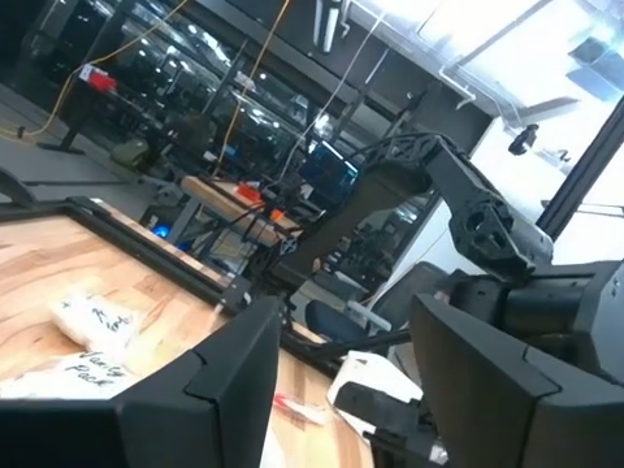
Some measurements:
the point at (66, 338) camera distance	0.4 metres
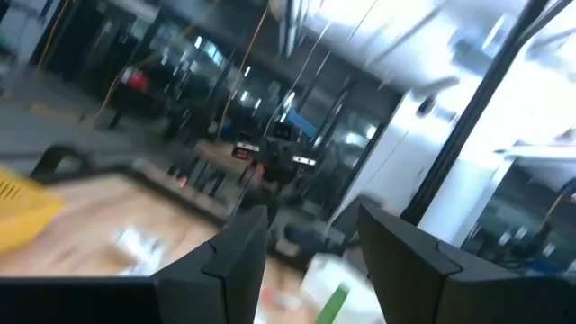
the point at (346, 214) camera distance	2.5 metres
